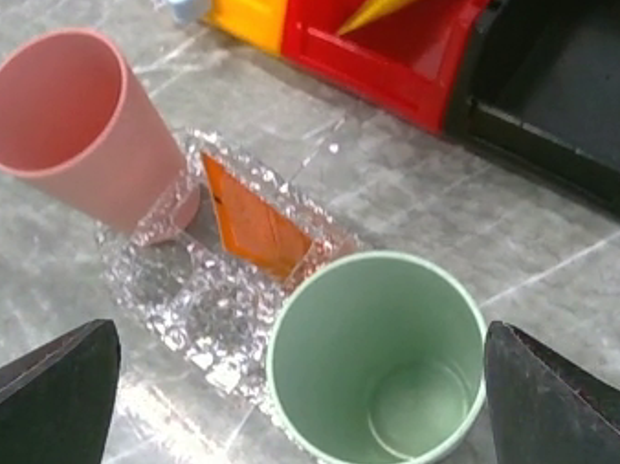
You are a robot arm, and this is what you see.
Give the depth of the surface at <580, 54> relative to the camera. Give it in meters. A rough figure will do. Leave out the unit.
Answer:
0.44
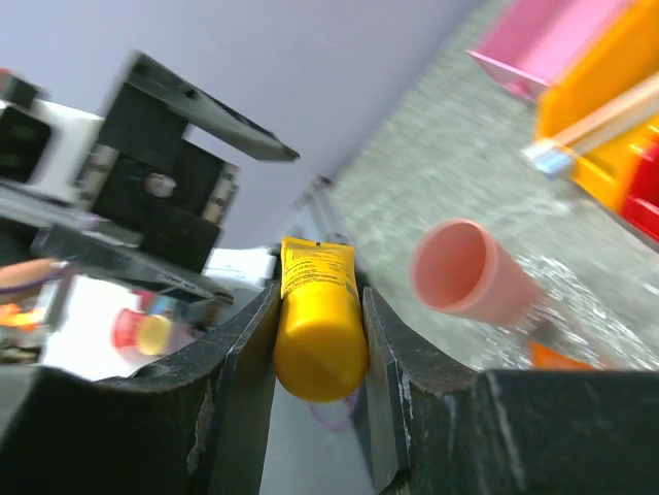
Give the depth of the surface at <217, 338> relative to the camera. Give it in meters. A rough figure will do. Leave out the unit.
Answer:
0.09
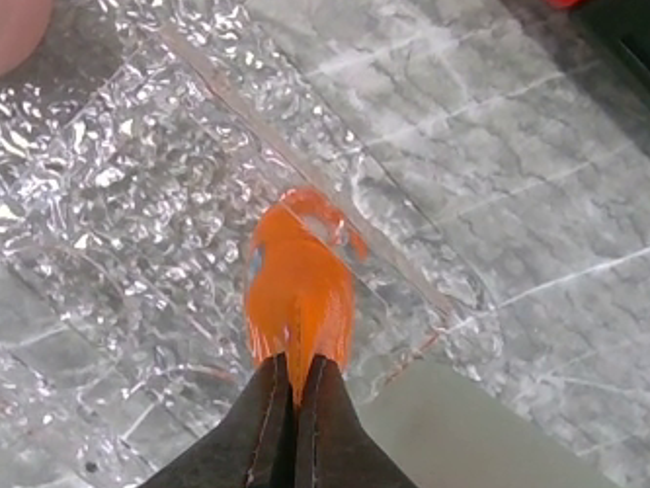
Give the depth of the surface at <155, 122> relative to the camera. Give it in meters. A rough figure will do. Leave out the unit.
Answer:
0.26
